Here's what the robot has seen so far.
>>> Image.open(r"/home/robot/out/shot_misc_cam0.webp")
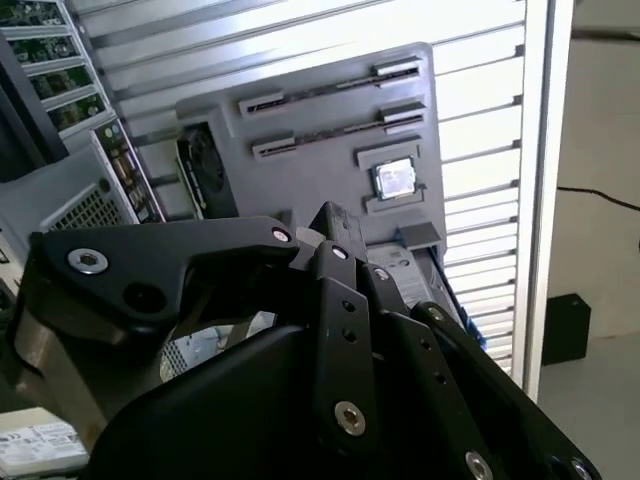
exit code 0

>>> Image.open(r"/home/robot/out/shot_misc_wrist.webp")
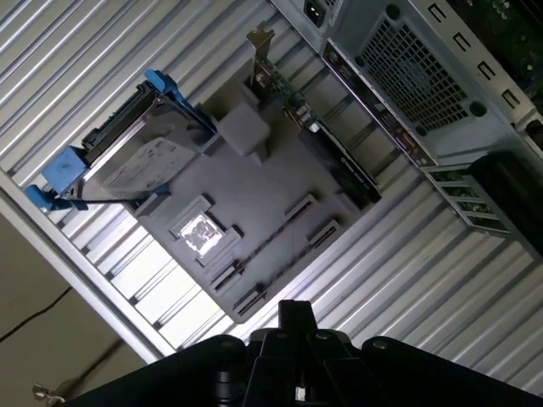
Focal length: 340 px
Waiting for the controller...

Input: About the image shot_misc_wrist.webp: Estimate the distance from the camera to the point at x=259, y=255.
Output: 36.6 centimetres
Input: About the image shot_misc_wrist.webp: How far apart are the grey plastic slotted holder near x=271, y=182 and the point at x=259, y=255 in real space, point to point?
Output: 8.1 centimetres
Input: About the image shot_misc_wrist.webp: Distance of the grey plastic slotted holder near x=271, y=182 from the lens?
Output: 36.1 centimetres
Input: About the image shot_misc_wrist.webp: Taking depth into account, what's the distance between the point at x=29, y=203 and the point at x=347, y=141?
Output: 36.2 centimetres
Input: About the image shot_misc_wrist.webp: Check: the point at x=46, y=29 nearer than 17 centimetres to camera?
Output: no
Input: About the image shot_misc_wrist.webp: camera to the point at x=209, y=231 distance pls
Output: 35.5 centimetres
